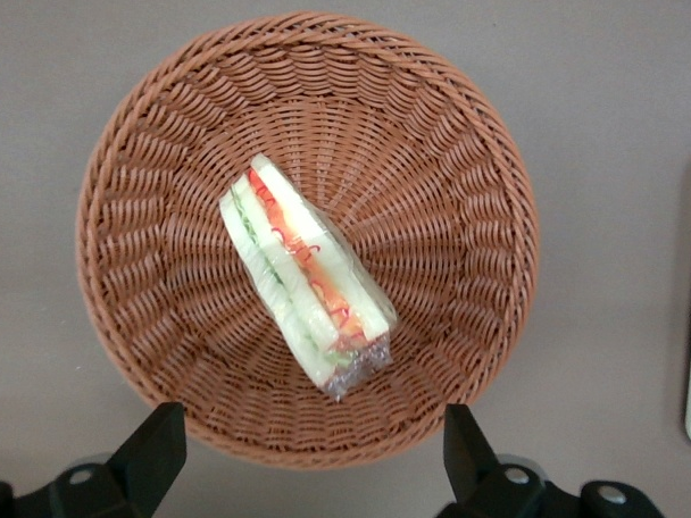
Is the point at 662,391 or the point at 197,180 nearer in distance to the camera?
the point at 197,180

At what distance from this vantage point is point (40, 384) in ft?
1.141

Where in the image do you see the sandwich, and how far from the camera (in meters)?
[306, 274], 0.235 meters

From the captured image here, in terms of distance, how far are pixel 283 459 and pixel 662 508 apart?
0.340 metres

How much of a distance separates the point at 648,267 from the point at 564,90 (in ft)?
0.499

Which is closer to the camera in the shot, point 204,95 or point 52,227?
point 204,95

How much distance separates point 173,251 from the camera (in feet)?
1.044

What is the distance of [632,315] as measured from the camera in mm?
345

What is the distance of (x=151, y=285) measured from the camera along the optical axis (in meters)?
0.313

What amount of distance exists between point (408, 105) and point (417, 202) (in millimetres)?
65

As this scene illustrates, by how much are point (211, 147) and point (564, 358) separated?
31.5 centimetres

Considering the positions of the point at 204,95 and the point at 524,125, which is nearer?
the point at 204,95

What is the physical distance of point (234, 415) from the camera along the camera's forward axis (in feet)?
1.029

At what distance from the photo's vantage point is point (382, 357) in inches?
8.53

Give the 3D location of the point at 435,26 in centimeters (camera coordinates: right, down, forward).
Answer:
(6.2, -16.0, 30.5)

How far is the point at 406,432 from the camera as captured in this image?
0.298m

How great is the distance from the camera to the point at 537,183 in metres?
0.325

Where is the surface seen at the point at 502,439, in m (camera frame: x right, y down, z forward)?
(0.132, 0.151, 0.364)
